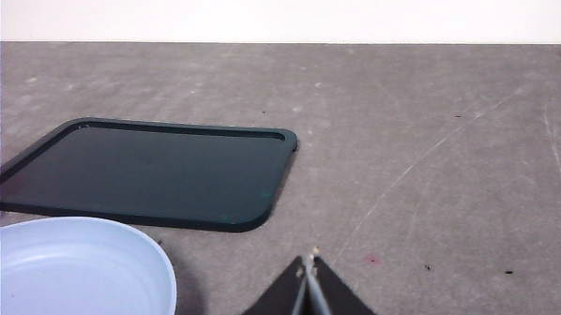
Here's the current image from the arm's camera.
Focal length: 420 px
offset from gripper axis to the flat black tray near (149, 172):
left: 147 mm; down: 59 mm
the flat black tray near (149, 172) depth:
393 mm
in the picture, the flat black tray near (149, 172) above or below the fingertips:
above
